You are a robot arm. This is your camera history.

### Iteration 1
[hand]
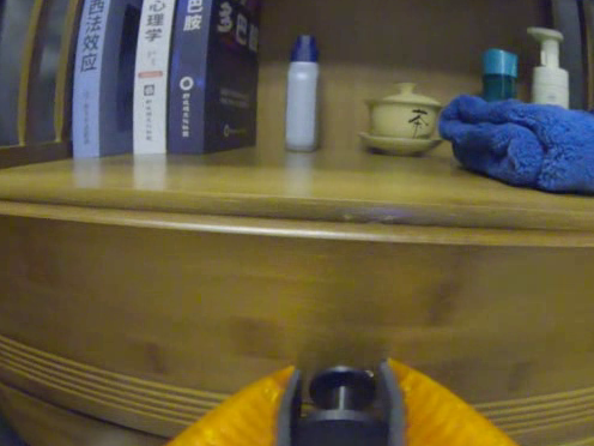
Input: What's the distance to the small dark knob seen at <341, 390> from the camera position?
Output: 13.2 cm

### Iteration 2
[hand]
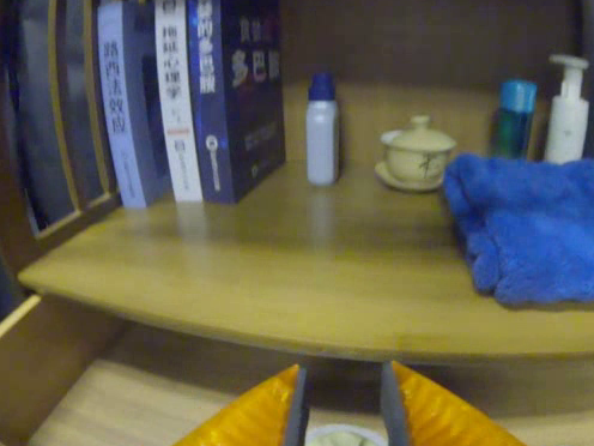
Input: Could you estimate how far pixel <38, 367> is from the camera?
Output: 26.8 cm

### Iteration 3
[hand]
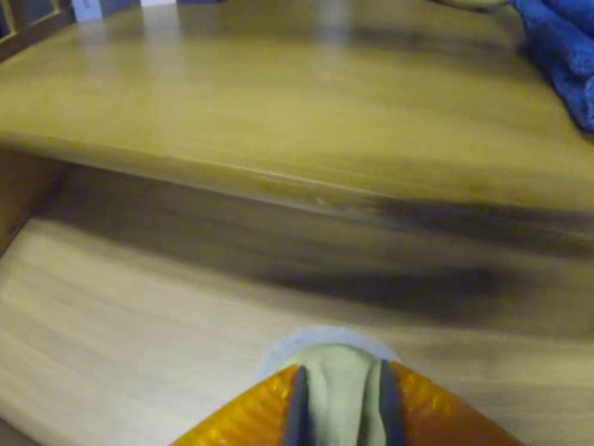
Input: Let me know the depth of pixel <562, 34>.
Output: 12.9 cm

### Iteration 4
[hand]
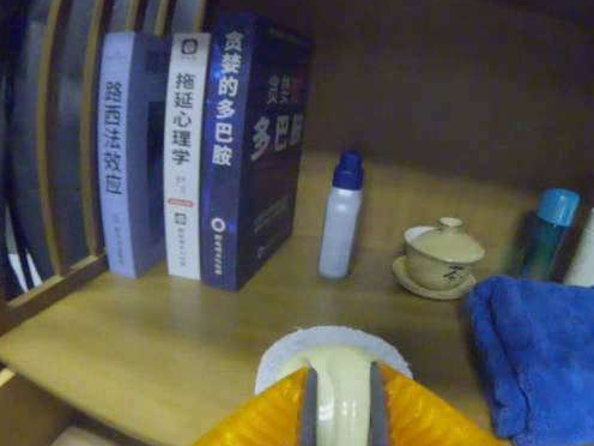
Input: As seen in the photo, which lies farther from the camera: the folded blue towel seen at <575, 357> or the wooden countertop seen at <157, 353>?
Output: the wooden countertop

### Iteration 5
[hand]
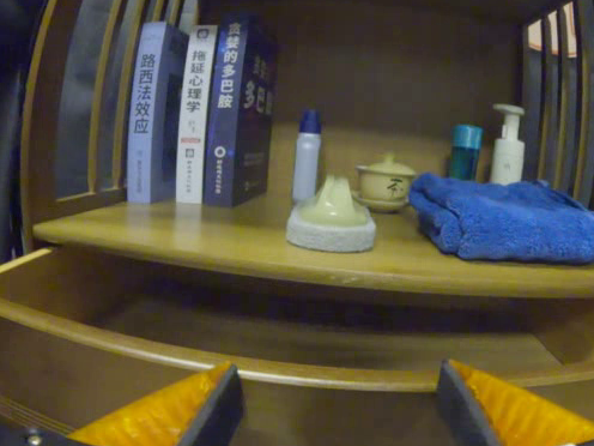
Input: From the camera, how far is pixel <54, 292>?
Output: 30.5 cm
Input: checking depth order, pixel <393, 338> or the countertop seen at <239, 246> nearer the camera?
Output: the countertop seen at <239, 246>
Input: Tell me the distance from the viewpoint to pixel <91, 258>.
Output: 36.0 cm
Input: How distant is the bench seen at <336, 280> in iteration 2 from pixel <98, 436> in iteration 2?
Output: 25.5 cm
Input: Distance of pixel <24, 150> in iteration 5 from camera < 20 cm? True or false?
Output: false
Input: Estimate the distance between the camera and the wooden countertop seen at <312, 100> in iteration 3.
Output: 14.3 cm
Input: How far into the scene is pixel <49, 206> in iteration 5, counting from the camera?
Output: 32.0 cm
